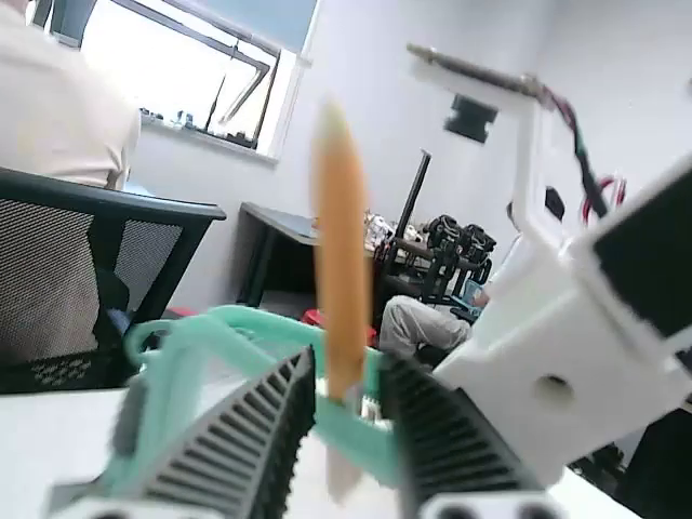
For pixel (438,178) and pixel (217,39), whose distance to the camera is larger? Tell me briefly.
Pixel (438,178), I'd say.

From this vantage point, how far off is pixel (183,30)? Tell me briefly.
Roughly 2.18 m.

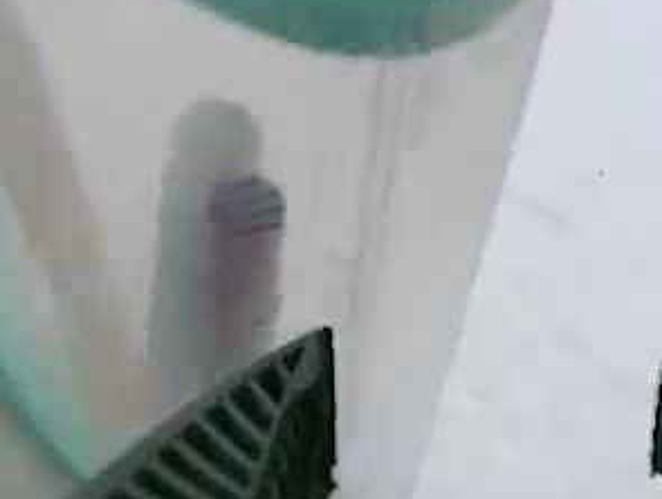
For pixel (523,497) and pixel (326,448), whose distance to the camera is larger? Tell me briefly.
Pixel (523,497), I'd say.

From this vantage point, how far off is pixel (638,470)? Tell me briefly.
Roughly 0.28 m.

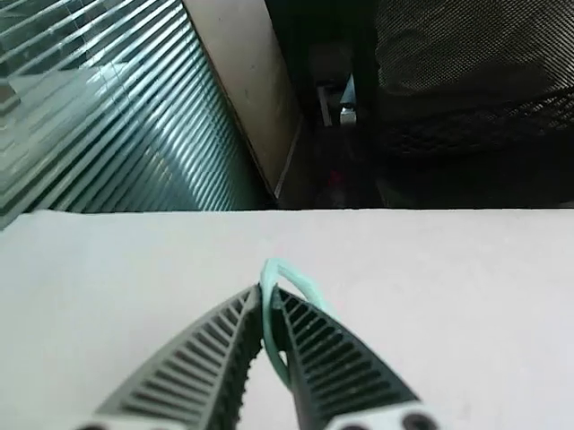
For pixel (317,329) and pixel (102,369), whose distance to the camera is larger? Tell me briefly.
Pixel (102,369), I'd say.

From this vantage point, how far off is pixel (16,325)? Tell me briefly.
Roughly 0.35 m.

